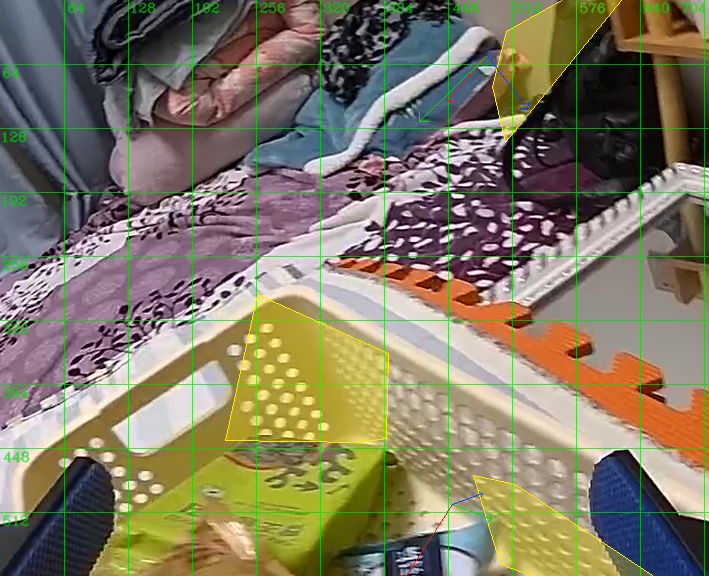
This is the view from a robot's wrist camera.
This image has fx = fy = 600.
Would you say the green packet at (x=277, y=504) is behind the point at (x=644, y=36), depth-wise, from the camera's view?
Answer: no
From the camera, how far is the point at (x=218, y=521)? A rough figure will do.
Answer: That's 207 millimetres.
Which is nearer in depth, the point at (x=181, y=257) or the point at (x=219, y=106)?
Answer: The point at (x=181, y=257), by the look of it.
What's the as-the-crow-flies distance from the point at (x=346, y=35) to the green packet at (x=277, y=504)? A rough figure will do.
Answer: Just about 1131 millimetres.
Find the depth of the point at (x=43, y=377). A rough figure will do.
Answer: The camera is 846 millimetres from the point at (x=43, y=377).
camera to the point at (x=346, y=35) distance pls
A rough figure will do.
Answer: Close to 1192 millimetres.
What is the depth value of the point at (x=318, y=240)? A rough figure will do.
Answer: 897 millimetres.
